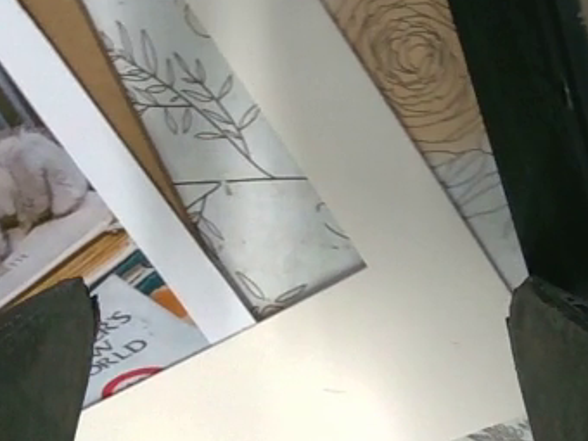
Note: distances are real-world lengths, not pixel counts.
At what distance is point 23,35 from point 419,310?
4.53 inches

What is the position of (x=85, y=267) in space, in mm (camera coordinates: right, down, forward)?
(-56, 13, 204)

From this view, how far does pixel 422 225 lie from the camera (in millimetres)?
167

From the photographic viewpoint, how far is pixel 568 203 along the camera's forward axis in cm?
15.0

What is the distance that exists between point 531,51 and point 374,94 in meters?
0.033

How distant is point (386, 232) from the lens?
0.170 m

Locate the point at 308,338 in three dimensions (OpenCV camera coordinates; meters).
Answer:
(0.004, 0.029, 0.189)

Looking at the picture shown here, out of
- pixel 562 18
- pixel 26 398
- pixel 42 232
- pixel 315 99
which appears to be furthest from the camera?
pixel 42 232

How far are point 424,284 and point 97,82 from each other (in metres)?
0.091

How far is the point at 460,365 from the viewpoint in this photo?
0.178m

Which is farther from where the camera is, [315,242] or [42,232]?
[42,232]

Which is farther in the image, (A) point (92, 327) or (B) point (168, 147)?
(B) point (168, 147)

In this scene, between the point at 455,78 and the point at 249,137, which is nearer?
the point at 455,78

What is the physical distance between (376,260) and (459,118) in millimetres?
39

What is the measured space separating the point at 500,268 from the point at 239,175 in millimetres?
63

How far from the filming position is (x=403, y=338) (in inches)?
7.08

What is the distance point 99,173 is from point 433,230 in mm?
84

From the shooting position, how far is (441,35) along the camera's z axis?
0.148m

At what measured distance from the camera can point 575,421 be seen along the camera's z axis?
11.5 cm

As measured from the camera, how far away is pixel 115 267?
7.88 inches

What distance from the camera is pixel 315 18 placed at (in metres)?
0.155

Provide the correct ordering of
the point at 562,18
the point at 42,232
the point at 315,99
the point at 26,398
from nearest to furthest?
the point at 26,398, the point at 562,18, the point at 315,99, the point at 42,232

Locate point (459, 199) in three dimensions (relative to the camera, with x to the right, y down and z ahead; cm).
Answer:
(3.6, -0.5, 16.2)
